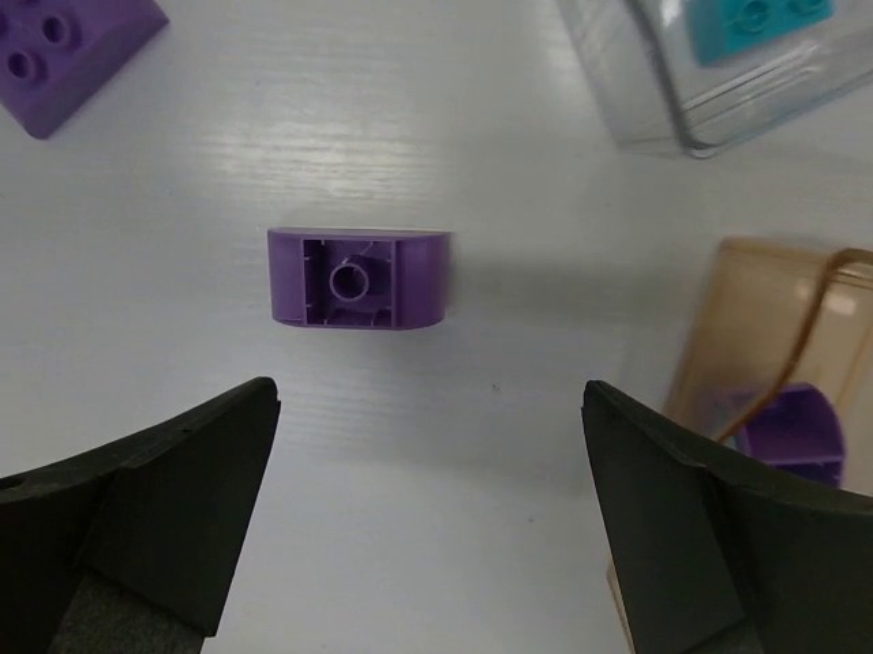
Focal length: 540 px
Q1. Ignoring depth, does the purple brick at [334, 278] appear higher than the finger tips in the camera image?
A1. Yes

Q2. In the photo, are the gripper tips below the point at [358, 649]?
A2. No

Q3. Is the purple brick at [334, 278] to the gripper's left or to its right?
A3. Left

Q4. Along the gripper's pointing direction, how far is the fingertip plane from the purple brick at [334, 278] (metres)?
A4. 0.042 m

